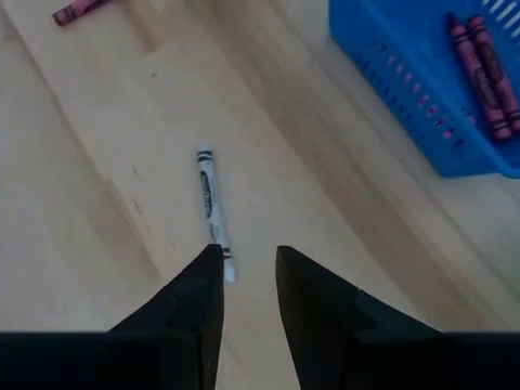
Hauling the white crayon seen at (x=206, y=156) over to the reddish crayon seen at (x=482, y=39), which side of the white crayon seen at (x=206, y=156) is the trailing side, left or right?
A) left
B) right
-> A) left
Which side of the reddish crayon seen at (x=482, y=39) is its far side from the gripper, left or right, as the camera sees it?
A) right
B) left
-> A) right
